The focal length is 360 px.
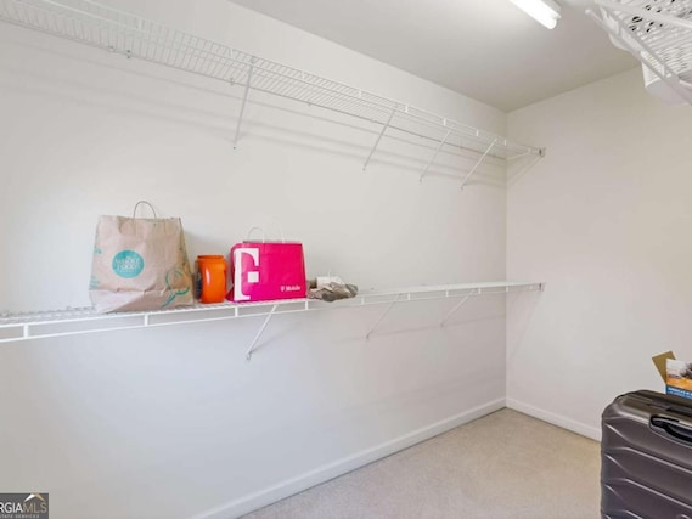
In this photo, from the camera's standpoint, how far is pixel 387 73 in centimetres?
234

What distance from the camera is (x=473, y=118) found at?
2818 mm

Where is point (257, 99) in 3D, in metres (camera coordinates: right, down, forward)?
(-0.45, -0.83, 1.86)

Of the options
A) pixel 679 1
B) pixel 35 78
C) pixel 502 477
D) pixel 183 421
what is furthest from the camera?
pixel 502 477

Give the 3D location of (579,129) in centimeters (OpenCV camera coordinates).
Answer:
(173, -96, 257)

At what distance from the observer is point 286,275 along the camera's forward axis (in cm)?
162

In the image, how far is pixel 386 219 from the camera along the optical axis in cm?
235

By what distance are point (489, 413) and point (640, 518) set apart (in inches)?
81.9

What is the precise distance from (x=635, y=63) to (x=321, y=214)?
2232 mm

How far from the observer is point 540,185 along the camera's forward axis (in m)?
2.82

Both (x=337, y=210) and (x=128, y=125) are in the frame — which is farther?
(x=337, y=210)

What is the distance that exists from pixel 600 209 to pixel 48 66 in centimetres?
315

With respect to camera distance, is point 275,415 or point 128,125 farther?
point 275,415

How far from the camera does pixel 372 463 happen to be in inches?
88.5

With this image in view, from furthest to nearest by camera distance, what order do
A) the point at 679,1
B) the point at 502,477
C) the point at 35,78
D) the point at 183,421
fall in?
the point at 502,477
the point at 183,421
the point at 35,78
the point at 679,1

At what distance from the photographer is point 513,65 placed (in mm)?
2291

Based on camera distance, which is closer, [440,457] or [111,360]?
[111,360]

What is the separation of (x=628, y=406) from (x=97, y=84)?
2240mm

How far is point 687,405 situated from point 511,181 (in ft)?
7.69

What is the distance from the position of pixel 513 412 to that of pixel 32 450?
121 inches

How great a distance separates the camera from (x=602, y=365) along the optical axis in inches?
96.8

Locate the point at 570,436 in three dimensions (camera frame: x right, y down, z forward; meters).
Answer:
(1.63, 1.29, 2.53)

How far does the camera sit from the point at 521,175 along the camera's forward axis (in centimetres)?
296
